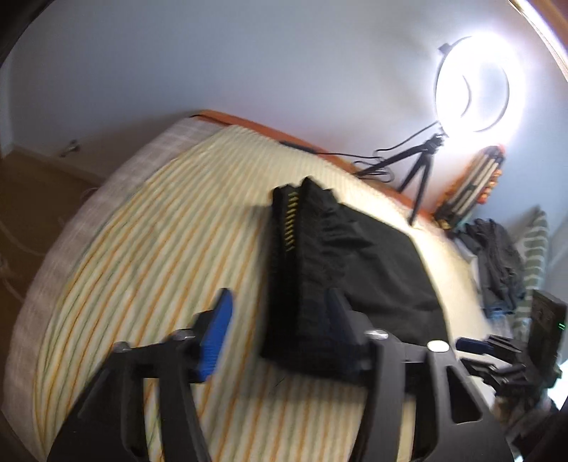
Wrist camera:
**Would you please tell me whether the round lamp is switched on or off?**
The round lamp is switched on.

**How far does the black tripod @ (415, 167) lie from the point of view of this shot? I need it in cm.**
38.1 centimetres

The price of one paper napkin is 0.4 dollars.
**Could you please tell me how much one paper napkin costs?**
0.4 dollars

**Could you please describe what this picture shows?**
A dark piece of fabric lies on a striped cloth beside a white wall, with a glowing ring light on a stand in the background and black gripper parts in the foreground.

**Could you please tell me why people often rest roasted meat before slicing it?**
Resting helps the meat keep more of its juices when it is sliced.

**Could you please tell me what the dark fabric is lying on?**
The dark fabric is lying on a striped cloth.

